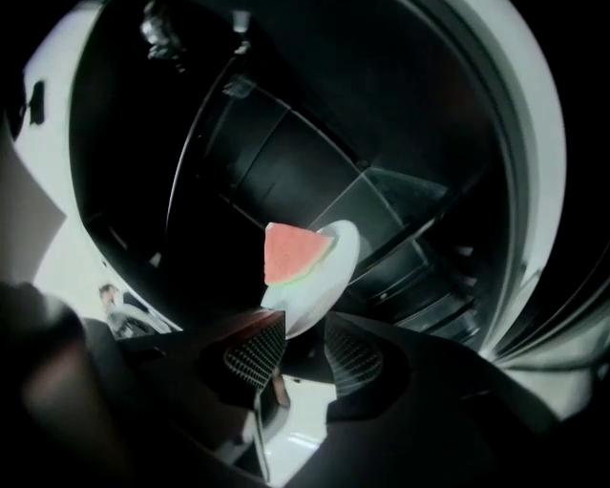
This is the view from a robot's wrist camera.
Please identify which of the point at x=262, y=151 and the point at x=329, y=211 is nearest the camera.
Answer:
The point at x=262, y=151
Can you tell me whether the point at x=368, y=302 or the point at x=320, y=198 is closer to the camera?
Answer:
The point at x=320, y=198
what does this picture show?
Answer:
it shows a wrist-camera view of a dark gripper by a white dish with a watermelon wedge on it, against a dark, shiny background.
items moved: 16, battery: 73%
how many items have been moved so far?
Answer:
16 items have been moved so far.
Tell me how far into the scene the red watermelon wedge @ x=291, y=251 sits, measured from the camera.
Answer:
14.9 centimetres
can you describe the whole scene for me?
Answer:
a gripper with two dark, textured fingers is holding a white plate or shallow dish with a red watermelon wedge on it. behind it is a large, dark, glossy surface with straight lines across it, and there are pale surfaces around the edges of the view.
